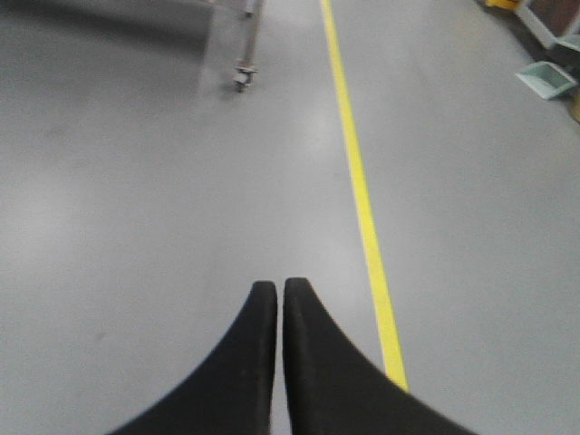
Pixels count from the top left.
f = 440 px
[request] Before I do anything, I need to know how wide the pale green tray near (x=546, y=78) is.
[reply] 28.2 centimeters
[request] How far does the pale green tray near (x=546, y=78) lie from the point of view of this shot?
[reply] 282.6 centimeters
